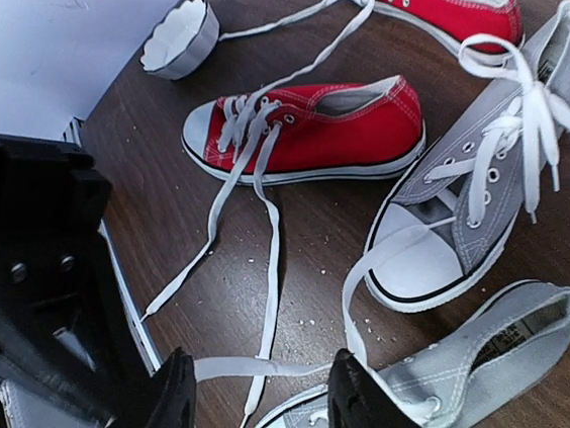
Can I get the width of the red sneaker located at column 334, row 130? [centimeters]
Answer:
7.7 centimeters.
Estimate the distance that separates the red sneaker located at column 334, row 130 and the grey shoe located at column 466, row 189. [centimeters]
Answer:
11.4 centimeters.
